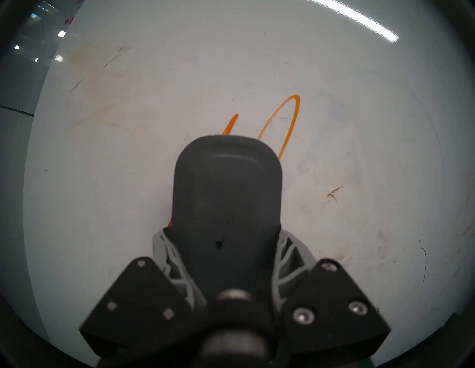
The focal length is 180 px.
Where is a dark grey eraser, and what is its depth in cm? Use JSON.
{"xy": [226, 192], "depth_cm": 8.9}
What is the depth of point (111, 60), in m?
0.12
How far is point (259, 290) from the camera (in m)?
0.10
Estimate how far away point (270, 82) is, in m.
0.12
